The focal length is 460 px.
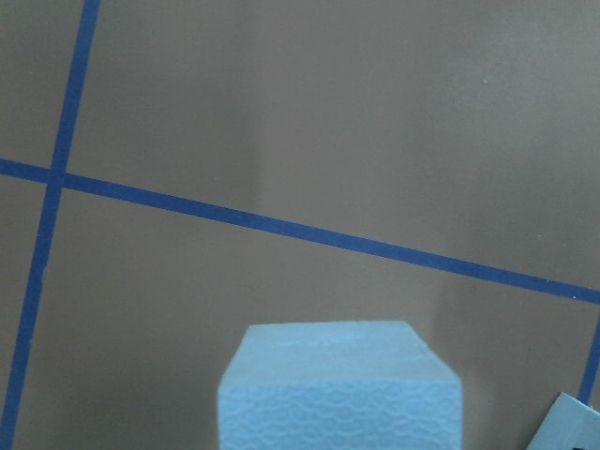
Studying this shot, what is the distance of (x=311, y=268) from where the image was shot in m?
0.316

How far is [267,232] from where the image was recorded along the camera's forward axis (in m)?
0.311

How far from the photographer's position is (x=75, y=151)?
0.296 metres

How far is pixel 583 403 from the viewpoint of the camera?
1.121 ft

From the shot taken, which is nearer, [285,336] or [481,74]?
[285,336]

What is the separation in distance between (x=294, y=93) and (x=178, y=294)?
0.156 m

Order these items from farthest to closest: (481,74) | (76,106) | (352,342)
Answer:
(481,74)
(76,106)
(352,342)

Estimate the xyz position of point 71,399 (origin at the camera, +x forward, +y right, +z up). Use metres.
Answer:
(0.305, -0.180, -0.117)

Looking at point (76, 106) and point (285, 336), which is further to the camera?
point (76, 106)

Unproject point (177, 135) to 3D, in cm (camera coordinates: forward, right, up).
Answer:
(30.1, -10.7, 5.9)

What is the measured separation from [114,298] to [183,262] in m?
0.051

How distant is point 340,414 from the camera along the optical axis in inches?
3.51

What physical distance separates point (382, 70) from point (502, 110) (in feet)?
0.291

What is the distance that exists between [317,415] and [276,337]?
0.112 ft

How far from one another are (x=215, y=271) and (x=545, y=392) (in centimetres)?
25.6

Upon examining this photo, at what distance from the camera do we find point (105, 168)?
298 mm

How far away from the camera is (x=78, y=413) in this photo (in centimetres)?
30.6

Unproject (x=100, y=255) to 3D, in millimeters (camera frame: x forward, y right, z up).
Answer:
(301, -158, -20)

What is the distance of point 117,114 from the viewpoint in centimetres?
29.7

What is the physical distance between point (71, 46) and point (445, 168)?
0.259 m

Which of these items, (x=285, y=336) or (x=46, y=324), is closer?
(x=285, y=336)

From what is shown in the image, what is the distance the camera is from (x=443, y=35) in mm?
315

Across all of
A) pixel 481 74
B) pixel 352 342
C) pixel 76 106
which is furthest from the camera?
pixel 481 74
